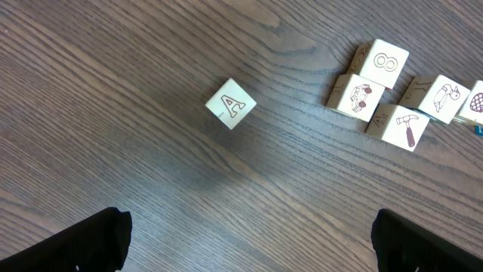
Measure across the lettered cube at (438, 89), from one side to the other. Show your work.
Real span ≈ 3.2 cm
Edges: (426, 113), (445, 76)
Span in the image = √((445 - 426)² + (113 - 76)²) = 42 px
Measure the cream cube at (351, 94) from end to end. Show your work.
Real span ≈ 3.7 cm
Edges: (334, 87), (376, 105)
Span in the image = √((376 - 334)² + (105 - 87)²) = 46 px
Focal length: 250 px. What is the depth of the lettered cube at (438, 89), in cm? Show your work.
Depth = focal length · real span / span in the image = 250 · 3.2 / 42 = 19.0 cm
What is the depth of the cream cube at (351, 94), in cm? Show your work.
Depth = focal length · real span / span in the image = 250 · 3.7 / 46 = 20.1 cm
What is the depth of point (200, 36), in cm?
21.2
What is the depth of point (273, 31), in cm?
21.2
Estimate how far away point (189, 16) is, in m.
0.209
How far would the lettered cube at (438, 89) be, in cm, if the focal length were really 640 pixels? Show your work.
Depth = focal length · real span / span in the image = 640 · 3.2 / 42 = 48.8 cm
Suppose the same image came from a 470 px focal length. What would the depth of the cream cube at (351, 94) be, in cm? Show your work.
Depth = focal length · real span / span in the image = 470 · 3.7 / 46 = 37.8 cm
